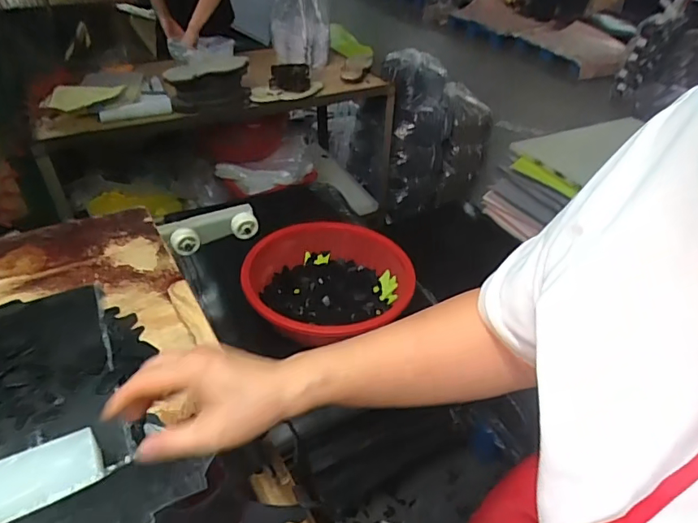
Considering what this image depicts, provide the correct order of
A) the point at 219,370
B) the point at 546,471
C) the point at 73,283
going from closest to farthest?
the point at 546,471, the point at 219,370, the point at 73,283

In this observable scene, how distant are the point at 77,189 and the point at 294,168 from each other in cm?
74.0

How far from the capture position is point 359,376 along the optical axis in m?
0.39

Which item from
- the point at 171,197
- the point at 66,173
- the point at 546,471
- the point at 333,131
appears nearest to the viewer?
the point at 546,471

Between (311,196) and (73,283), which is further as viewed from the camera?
(311,196)

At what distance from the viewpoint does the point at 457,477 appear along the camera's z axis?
1377 millimetres

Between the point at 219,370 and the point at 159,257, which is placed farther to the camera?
the point at 159,257

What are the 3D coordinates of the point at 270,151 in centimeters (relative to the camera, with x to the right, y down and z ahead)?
(-30.9, -43.7, 197.4)

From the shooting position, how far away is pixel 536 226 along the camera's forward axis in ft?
5.88

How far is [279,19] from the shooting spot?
5.572 ft

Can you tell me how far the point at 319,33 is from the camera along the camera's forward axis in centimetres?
174.7

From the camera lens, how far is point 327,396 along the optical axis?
0.37 m

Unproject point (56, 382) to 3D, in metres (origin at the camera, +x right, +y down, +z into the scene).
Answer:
(-0.304, 0.126, 0.517)

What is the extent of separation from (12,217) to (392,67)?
135.0cm

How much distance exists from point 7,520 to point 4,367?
0.20m

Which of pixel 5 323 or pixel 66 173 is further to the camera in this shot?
pixel 66 173

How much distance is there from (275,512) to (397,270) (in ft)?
3.15

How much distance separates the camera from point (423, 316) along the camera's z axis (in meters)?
0.43

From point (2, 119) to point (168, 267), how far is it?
966 millimetres

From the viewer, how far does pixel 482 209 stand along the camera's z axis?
79.40 inches

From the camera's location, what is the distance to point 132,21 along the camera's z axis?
2117 mm

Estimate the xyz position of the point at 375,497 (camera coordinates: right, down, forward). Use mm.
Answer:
(69, 629, 1325)

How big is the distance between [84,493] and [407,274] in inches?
37.95
